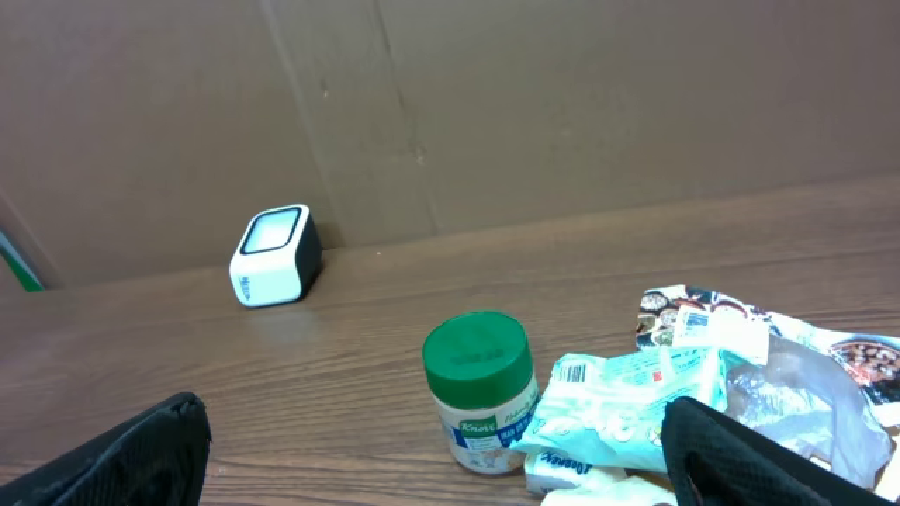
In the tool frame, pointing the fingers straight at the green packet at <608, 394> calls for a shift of 3.6 in to the right and 4.3 in down.
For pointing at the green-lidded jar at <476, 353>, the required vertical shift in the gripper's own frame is down.
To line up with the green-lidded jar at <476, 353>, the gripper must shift right.
